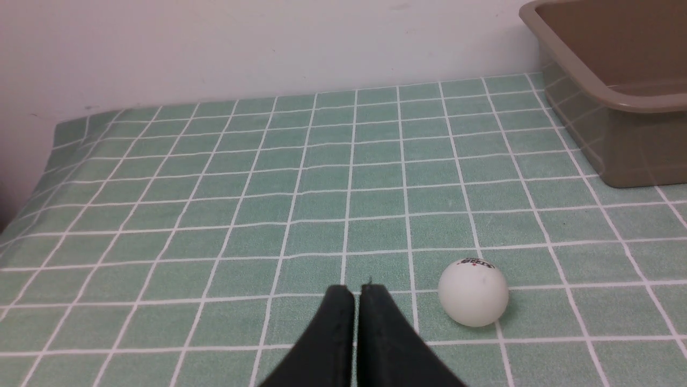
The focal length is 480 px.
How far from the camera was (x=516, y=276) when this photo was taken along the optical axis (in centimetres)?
31.3

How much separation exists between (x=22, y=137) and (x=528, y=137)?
0.575 meters

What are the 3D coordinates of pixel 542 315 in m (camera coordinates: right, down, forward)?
(0.117, 0.069, 0.287)

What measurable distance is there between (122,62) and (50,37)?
0.240ft

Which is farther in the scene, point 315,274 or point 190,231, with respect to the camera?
point 190,231

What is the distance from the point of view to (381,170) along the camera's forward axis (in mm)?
418

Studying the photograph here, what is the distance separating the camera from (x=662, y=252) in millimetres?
320

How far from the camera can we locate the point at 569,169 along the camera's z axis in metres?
0.399

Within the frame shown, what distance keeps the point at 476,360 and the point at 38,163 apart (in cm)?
58.7

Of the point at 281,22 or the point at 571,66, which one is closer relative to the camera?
the point at 571,66

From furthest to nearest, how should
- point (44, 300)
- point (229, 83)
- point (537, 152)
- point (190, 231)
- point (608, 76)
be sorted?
point (229, 83) > point (608, 76) > point (537, 152) > point (190, 231) > point (44, 300)

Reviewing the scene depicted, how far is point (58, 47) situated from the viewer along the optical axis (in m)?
0.519

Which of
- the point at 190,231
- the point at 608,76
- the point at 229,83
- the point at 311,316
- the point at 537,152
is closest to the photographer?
the point at 311,316

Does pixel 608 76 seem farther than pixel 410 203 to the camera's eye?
Yes

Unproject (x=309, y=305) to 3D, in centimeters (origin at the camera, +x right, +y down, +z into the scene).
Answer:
(-2.2, 6.7, 30.5)

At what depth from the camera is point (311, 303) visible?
30.6 centimetres

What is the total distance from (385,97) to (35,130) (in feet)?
1.376

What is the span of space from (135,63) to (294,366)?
534mm

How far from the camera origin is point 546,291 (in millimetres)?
301

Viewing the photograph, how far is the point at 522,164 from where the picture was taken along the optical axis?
0.409 meters

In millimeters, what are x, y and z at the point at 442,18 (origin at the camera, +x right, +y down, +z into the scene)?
(101, -188, 503)

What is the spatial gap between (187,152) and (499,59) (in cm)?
34.5

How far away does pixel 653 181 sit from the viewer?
36.5cm
